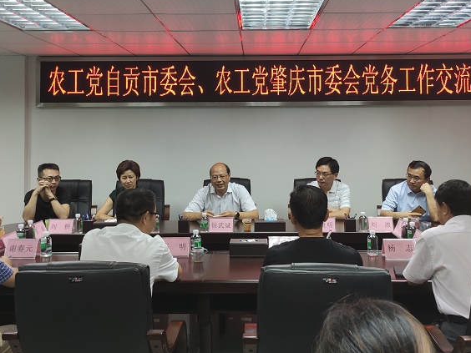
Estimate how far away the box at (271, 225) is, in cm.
391.9
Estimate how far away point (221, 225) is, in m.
4.112
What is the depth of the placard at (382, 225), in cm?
411.2
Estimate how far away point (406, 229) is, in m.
3.737
